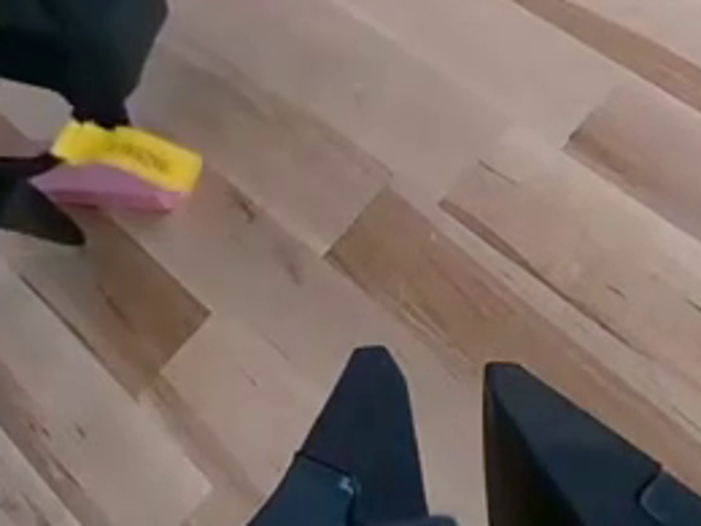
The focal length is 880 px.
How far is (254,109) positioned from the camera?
37.7 cm

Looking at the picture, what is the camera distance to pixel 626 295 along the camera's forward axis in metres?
0.30

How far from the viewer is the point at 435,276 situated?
326mm

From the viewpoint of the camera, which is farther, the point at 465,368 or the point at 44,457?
the point at 44,457

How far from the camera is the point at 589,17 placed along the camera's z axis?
0.35 m

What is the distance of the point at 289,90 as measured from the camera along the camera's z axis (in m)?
0.38

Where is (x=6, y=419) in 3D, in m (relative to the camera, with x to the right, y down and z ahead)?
(-0.134, 0.061, 0.354)

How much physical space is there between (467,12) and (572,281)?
129 mm

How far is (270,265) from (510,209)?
3.77 inches

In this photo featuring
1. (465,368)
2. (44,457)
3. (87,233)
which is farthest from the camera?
(87,233)

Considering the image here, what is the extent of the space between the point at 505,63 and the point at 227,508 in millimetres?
202

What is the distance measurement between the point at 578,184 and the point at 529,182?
0.02m

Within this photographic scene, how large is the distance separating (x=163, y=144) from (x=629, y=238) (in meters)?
0.19

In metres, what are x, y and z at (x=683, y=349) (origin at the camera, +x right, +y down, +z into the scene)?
(0.113, 0.029, 0.290)

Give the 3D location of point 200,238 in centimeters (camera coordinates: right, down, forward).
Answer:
(-6.0, -1.0, 36.1)

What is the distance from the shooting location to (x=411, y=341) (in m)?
0.32

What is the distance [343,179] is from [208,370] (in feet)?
0.30

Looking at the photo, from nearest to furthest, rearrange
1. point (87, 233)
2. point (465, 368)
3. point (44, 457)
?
point (465, 368), point (44, 457), point (87, 233)

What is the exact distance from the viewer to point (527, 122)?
33.9 centimetres

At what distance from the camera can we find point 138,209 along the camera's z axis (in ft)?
1.23

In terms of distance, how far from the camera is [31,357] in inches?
14.22

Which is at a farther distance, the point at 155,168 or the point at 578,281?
the point at 155,168

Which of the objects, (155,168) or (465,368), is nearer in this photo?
(465,368)
